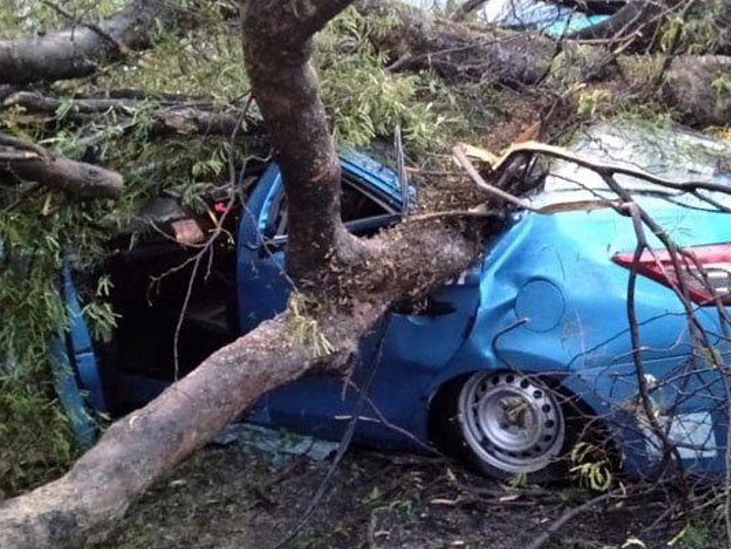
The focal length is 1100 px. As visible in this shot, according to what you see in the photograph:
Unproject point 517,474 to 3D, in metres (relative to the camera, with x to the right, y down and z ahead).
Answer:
(0.54, 0.71, 3.93)

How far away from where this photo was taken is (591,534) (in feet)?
11.8

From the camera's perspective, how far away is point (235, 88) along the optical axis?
4175 mm

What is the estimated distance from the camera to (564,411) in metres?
3.84

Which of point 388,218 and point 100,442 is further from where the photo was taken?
point 388,218

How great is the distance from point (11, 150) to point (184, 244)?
0.97 m

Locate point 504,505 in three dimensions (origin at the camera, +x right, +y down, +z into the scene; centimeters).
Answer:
(49, 81, 387)

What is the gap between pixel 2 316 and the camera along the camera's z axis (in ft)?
12.9

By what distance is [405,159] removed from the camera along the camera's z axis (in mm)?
4176

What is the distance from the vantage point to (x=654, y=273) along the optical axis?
3.57m

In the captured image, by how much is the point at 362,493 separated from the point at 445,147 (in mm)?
1378

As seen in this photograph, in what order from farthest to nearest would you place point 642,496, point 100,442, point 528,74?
point 528,74
point 642,496
point 100,442

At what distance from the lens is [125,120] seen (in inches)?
155

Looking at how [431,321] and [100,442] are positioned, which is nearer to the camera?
[100,442]

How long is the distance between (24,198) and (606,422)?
2080 mm

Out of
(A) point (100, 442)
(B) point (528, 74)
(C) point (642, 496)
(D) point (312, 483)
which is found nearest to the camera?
(A) point (100, 442)

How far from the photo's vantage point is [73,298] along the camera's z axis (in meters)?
4.05

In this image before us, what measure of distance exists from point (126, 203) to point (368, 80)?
3.41 feet

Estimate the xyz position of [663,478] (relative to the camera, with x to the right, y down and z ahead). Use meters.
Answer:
(0.93, 0.64, 3.44)

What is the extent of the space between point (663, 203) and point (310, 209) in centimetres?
122

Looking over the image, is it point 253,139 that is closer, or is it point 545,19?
point 253,139

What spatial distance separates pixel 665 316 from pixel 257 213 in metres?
1.57

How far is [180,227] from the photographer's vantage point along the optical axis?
13.7ft
